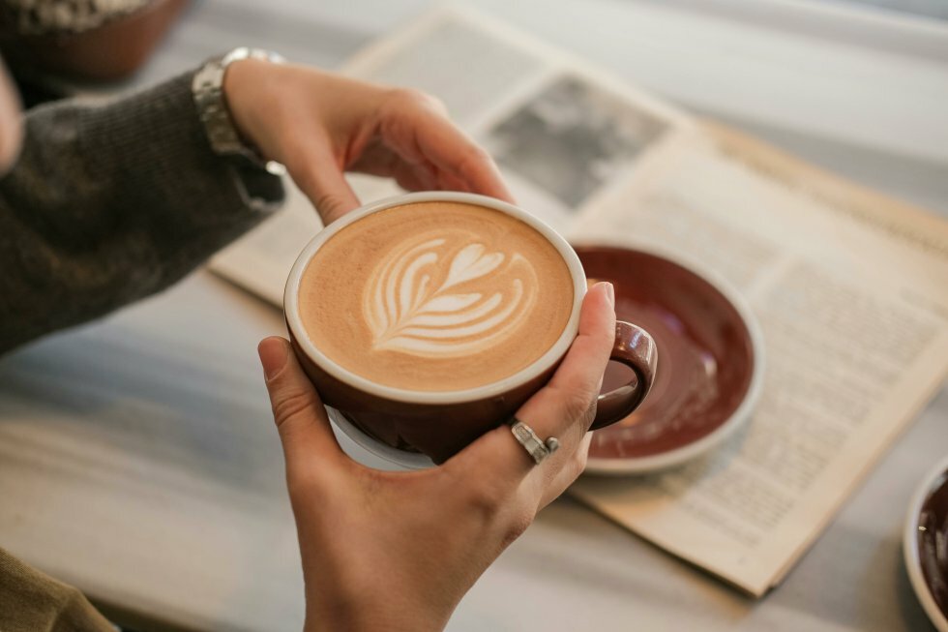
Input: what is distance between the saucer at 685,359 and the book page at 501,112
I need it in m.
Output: 0.183 meters
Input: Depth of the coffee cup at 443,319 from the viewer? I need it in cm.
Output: 40.9 centimeters
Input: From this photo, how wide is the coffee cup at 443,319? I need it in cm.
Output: 8.3 centimeters
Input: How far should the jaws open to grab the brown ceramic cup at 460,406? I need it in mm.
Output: 109 millimeters
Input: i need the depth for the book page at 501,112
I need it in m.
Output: 0.629 meters
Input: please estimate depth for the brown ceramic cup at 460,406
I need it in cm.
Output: 38.2 centimeters
